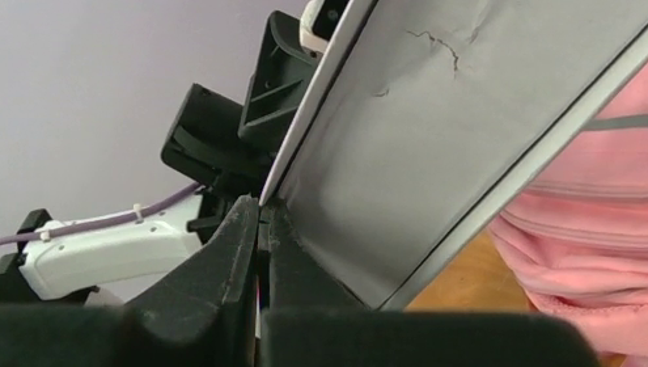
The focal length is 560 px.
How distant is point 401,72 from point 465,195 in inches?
1.20

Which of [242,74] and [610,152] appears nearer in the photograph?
[610,152]

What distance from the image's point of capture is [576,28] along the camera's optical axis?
101 mm

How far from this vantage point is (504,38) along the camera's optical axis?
0.105m

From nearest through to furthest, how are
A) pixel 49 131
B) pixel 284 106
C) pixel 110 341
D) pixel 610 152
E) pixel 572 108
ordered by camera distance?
pixel 110 341
pixel 572 108
pixel 284 106
pixel 610 152
pixel 49 131

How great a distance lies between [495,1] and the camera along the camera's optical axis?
102mm

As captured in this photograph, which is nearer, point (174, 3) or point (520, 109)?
point (520, 109)

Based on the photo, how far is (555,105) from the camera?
0.108 metres

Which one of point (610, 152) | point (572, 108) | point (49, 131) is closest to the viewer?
point (572, 108)

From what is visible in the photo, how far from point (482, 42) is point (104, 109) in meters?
0.821

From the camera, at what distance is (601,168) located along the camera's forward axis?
0.411 m

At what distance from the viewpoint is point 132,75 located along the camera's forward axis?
83.7 cm

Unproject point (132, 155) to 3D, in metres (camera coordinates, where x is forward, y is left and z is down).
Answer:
(0.866, 0.301, -0.045)

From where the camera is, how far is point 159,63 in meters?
0.845

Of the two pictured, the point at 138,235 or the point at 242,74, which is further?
the point at 242,74

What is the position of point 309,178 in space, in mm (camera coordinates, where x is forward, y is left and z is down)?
(137, 4, -1)

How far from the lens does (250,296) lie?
0.291 ft

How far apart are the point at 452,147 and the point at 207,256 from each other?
2.17 inches

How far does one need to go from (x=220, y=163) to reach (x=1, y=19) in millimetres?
542

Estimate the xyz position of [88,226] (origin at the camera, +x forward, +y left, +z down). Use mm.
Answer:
(521, 223, 40)

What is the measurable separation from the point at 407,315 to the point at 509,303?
56.8 cm

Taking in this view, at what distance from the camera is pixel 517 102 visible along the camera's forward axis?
4.34 inches
